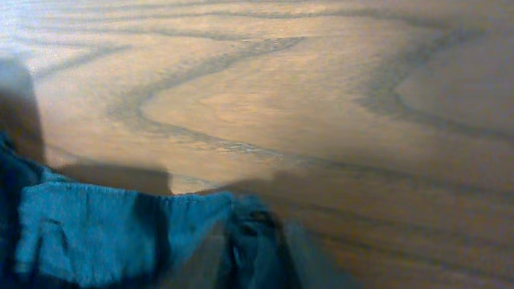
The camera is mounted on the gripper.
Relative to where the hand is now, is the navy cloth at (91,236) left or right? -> left
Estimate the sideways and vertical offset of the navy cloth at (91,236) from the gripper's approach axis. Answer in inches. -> left: 3.1, down: 0.8
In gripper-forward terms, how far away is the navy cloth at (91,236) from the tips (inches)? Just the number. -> 0.9
